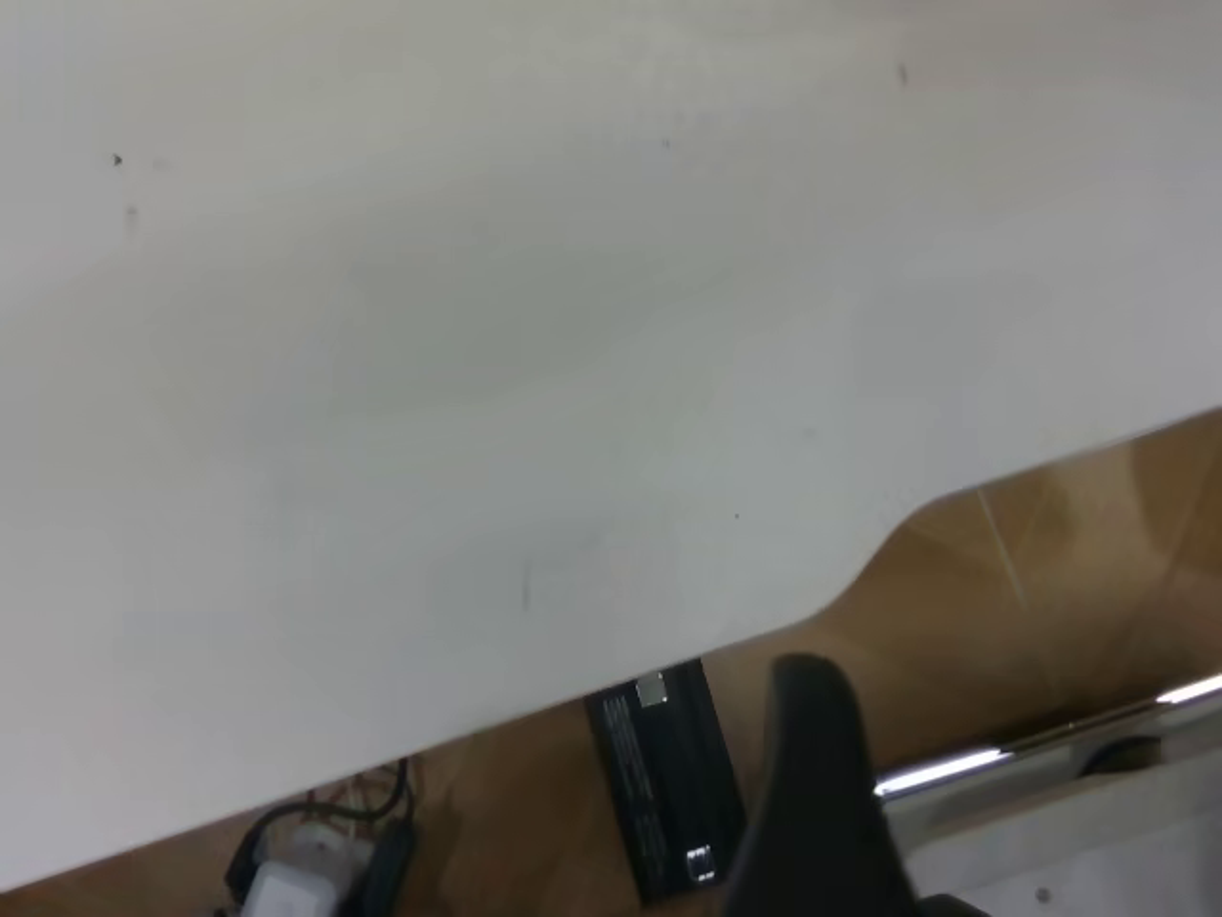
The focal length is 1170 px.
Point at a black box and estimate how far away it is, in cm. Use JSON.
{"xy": [663, 774], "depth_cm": 101.4}
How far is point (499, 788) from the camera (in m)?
1.052
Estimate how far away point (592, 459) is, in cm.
40.1
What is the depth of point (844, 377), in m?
0.404
